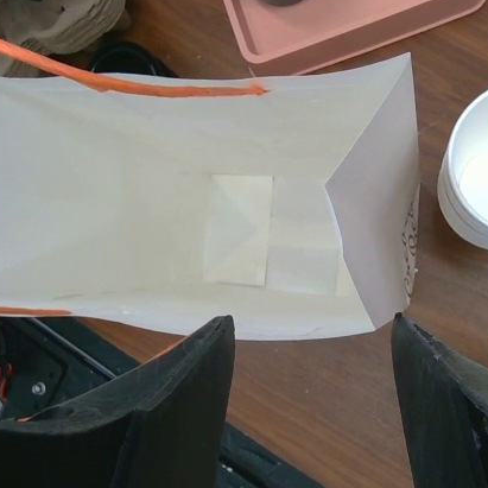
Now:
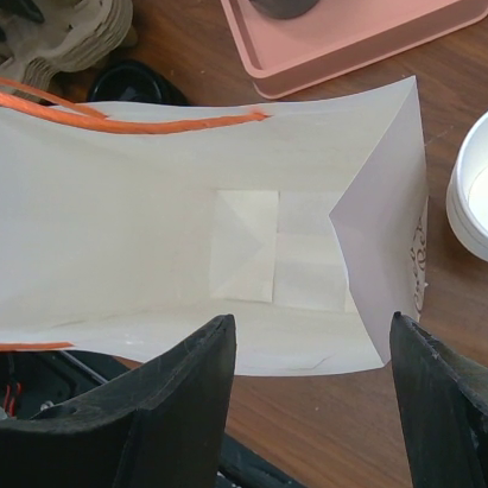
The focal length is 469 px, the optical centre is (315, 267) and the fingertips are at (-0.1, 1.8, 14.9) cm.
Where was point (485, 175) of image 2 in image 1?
[475, 160]
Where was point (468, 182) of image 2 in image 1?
[459, 167]
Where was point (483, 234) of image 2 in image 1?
[474, 216]
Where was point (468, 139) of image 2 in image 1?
[459, 123]
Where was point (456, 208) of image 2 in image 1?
[447, 191]
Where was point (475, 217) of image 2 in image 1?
[466, 200]
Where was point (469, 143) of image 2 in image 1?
[460, 127]
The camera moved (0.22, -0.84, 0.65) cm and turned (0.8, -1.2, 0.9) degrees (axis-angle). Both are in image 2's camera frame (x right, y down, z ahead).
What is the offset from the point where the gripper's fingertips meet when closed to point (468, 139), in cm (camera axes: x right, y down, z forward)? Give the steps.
In image 1: (459, 123)
Lens distortion: small, but the parallax is too slight for a reliable depth
Depth ≈ 24.8 cm
Right of the camera = (x - centre x) · depth / focal length = (468 - 315) · 24.8 / 469 = 8.1 cm
Down from the camera = (y - centre y) · depth / focal length = (139 - 267) · 24.8 / 469 = -6.8 cm
Offset = (right, down, depth) - fingertips = (8.1, -6.8, 24.8) - (-0.1, 1.8, 14.9) = (8.2, -8.6, 9.9) cm
Would closing now pinch that exact spot? no
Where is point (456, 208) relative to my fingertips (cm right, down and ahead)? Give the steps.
In image 1: (447, 191)
Lens distortion: small
With the camera's turn undone = (447, 191) rotated by (-0.8, 1.2, -0.9) degrees = (456, 195)
Disparity in y = 195 - 208 = -13 px
Pixels from centre = 195 - 267 = -72 px
Depth = (focal length · move down - pixels from centre · move ahead) / disparity = (469 · (-0.84) - (-72) · 0.65) / (-13) = (-393.96 - (-46.8)) / (-13) = -347.16 / (-13) = 26.7 cm
Right of the camera = (x - centre x) · depth / focal length = (456 - 315) · 26.7 / 469 = 8.0 cm
Down from the camera = (y - centre y) · depth / focal length = (208 - 267) · 26.7 / 469 = -3.4 cm
Offset = (right, down, depth) - fingertips = (8.0, -3.4, 26.7) - (-0.1, 1.8, 14.9) = (8.1, -5.2, 11.8) cm
Would closing now pinch that exact spot? no
